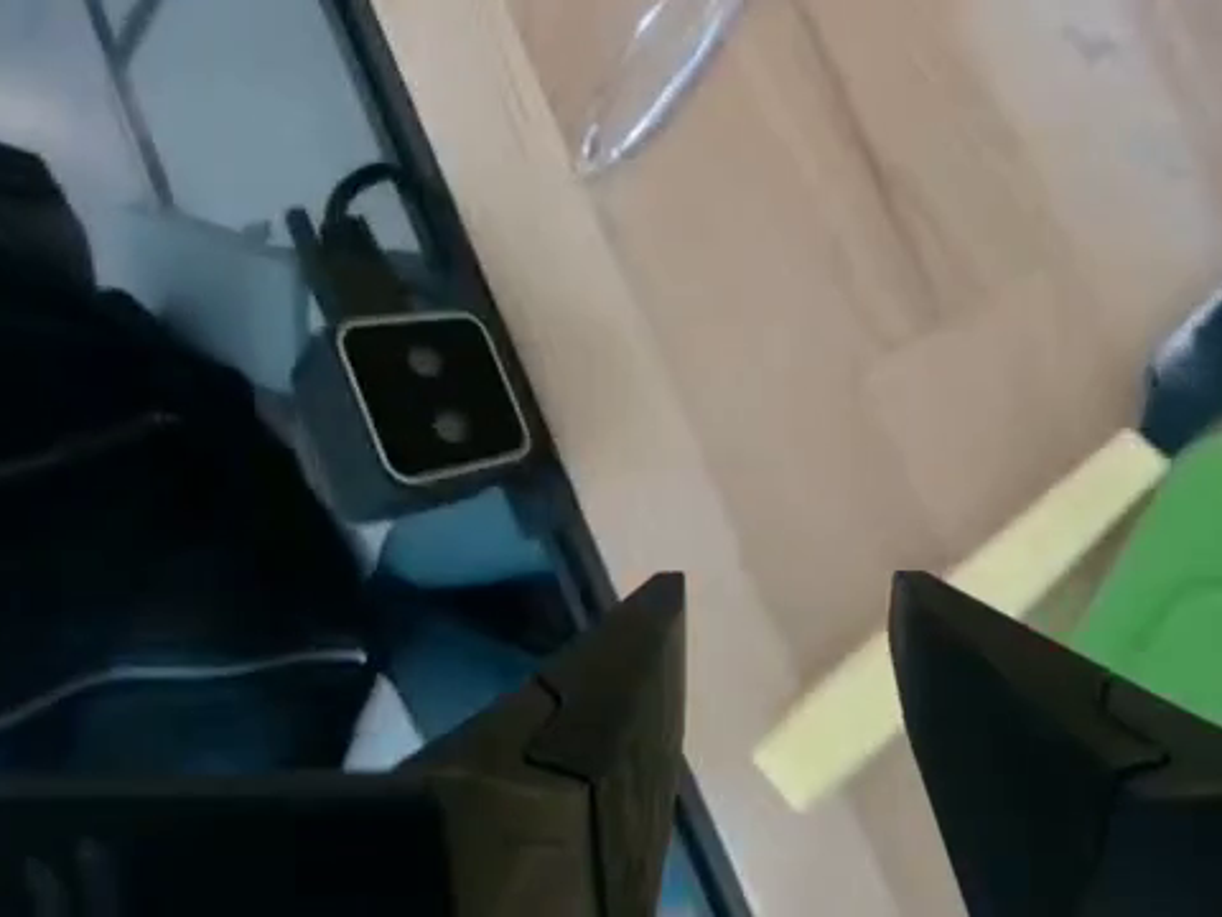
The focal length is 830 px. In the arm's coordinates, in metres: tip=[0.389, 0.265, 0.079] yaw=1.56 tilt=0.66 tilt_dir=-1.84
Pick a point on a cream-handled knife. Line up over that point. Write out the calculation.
Cream-handled knife: at (1037, 551)
Going straight down, the gripper lands at: (977, 498)
Offset right in the image ≈ 0.013 m
Offset up in the image ≈ -0.007 m
Image right, in the arm's axes = (cos(yaw), sin(yaw)) = (cos(1.56), sin(1.56)) = (0.011, 1.000)
Image up, in the arm's axes = (-sin(yaw), cos(yaw)) = (-1.000, 0.011)
Move = offset right * image right + offset up * image up = 0.013 * (0.011, 1.000) + (-0.007) * (-1.000, 0.011) = (0.007, 0.013) m
New position = tip + move = (0.389, 0.265) + (0.007, 0.013) = (0.396, 0.278) m
Distance to move = sqrt(0.007^2 + 0.013^2) = 0.015 m
Lined up before the move (within 0.02 m)? 0.015 < 0.02, so yes
